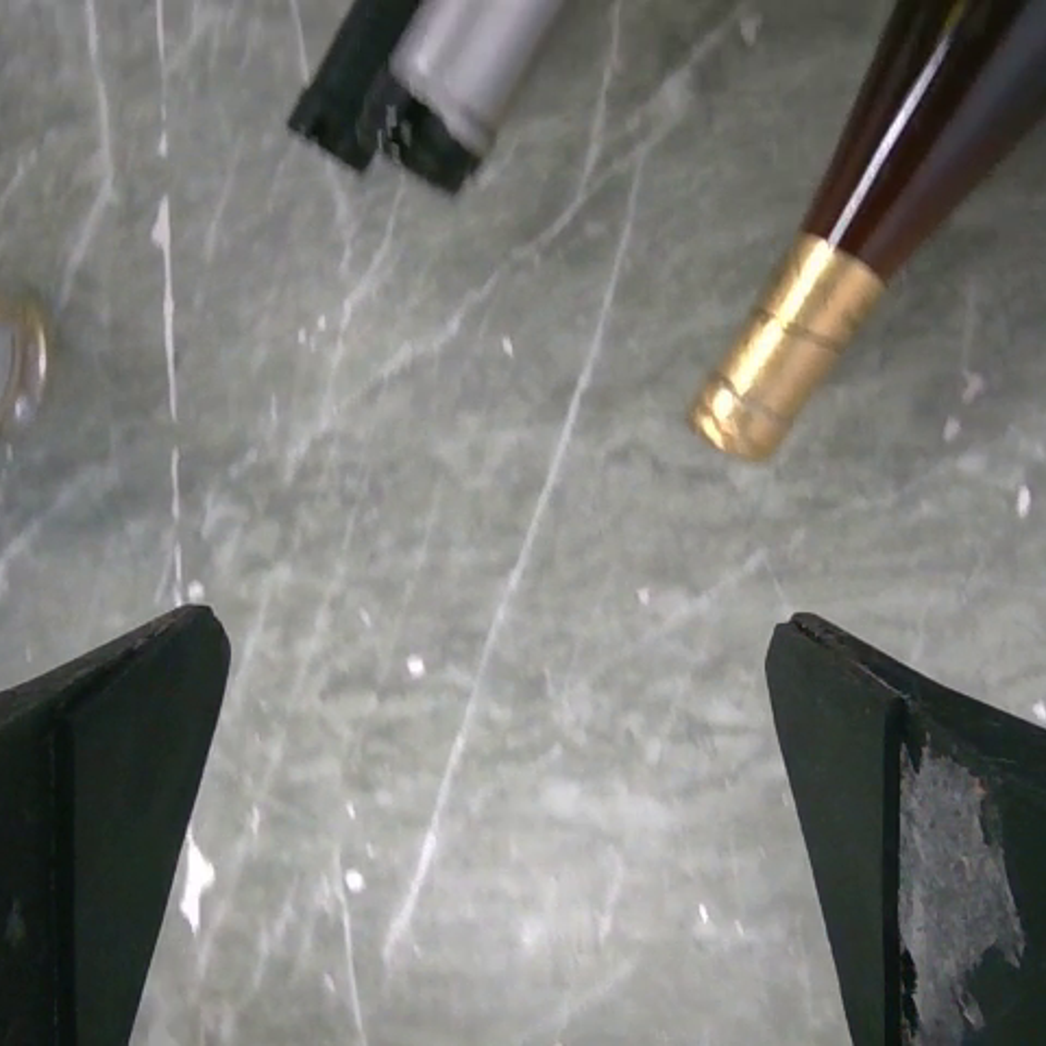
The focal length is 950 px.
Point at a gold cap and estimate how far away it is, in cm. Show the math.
Pixel: (824, 288)
Endpoints: (719, 447), (848, 253)
Span in the image = sqrt((848 - 719)^2 + (447 - 253)^2) = 233 px
Physical span: about 6.2 cm
Distance = focal length * physical span / span in the image = 950 * 6.2 / 233 = 25.3 cm
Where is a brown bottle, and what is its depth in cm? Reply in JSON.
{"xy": [979, 59], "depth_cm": 23.1}
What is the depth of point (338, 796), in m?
0.39
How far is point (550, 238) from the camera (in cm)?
35.8
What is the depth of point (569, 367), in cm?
35.5
